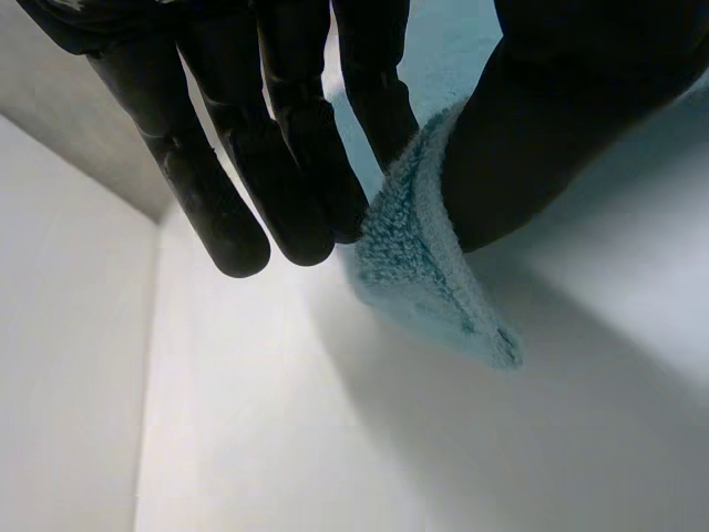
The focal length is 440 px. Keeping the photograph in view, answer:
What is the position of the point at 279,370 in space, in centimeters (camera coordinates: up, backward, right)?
(-6.6, -28.6, -5.0)

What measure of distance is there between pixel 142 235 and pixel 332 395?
496mm

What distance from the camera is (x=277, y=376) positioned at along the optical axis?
0.284 meters

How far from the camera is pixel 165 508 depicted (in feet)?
0.913

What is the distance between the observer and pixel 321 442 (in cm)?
22.6

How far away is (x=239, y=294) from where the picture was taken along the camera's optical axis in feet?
1.267

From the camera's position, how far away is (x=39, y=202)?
0.496 metres

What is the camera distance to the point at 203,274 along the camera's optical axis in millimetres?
476

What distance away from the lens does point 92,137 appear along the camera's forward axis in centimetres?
60.9

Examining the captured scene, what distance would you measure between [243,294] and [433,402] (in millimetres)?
232

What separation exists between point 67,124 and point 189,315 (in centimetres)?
37.1

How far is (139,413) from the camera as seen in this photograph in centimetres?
36.6

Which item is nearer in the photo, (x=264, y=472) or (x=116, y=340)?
(x=264, y=472)

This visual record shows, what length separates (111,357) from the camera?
39.3 cm

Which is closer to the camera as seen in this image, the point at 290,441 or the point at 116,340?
the point at 290,441

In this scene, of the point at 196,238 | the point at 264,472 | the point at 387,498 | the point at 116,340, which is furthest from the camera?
the point at 196,238

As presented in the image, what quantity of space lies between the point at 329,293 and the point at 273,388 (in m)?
0.072

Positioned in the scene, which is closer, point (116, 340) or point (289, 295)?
point (289, 295)

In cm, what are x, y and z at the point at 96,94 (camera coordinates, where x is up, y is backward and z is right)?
(23.8, -58.7, -35.2)

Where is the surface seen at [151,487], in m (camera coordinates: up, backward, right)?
(-0.153, -0.302, -0.143)

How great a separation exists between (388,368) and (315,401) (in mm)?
52

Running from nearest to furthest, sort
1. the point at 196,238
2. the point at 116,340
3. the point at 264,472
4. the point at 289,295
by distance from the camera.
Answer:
1. the point at 264,472
2. the point at 289,295
3. the point at 116,340
4. the point at 196,238

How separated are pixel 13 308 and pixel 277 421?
26.4cm
